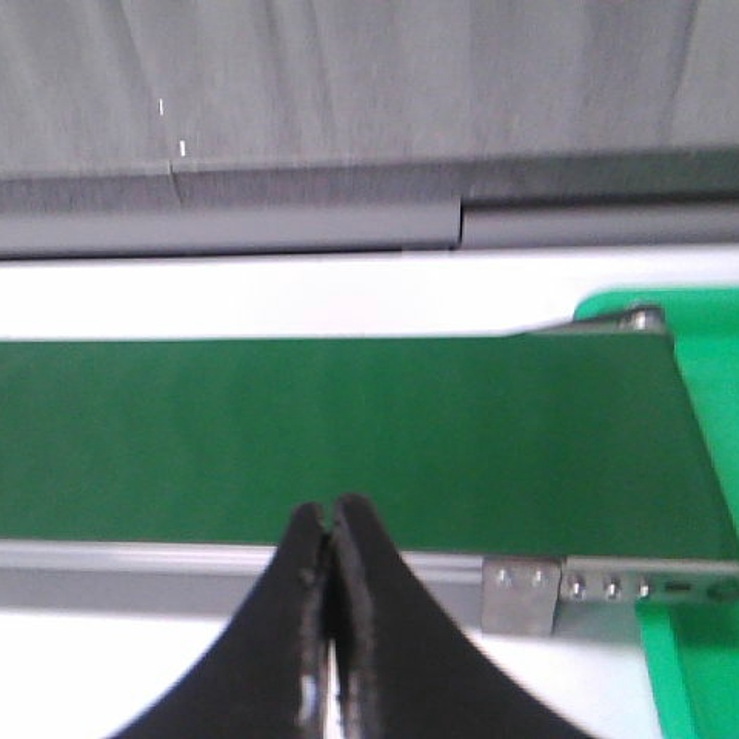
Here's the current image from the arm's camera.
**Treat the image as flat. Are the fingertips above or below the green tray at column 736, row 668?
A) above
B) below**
A

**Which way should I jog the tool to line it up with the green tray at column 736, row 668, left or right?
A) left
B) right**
B

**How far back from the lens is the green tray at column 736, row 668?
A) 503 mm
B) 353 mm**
B

